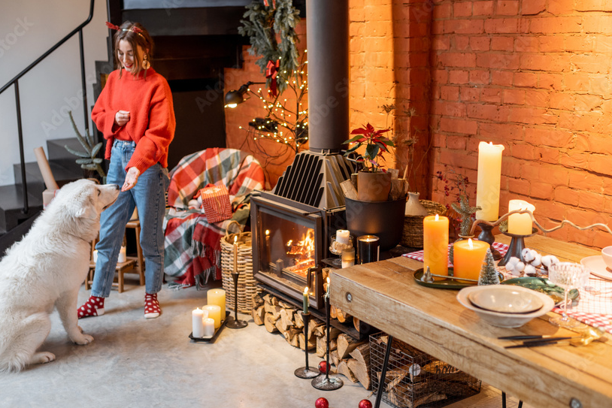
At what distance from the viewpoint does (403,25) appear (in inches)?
126

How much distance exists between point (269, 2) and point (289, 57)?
34cm

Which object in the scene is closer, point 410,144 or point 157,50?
point 410,144

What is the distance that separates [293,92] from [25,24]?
2.39 metres

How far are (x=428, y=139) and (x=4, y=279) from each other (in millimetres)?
2154

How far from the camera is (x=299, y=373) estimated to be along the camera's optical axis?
9.63 feet

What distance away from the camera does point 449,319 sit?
165 cm

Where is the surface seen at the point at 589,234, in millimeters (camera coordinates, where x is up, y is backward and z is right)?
(-126, -2709, 1153)

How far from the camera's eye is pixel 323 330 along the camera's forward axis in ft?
10.0

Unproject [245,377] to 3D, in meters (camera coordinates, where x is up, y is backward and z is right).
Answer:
(-0.78, -2.93, -0.27)

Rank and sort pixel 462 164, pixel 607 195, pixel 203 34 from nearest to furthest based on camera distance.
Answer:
pixel 607 195
pixel 462 164
pixel 203 34

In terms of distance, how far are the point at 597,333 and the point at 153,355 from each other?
7.21ft

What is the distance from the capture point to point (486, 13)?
2.96 m

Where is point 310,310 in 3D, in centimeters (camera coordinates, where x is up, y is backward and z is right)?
(-50, -307, 2)

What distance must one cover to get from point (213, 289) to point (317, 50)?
1444mm

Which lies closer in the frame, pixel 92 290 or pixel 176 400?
pixel 176 400

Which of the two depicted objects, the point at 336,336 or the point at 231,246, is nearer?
the point at 336,336

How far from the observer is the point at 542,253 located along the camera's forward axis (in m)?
2.12

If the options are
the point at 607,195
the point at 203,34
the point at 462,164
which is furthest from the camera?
the point at 203,34

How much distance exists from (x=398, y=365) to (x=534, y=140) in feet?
3.69

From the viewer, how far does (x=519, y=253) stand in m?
1.99

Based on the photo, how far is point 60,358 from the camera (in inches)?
124

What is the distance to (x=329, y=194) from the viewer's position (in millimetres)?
2974
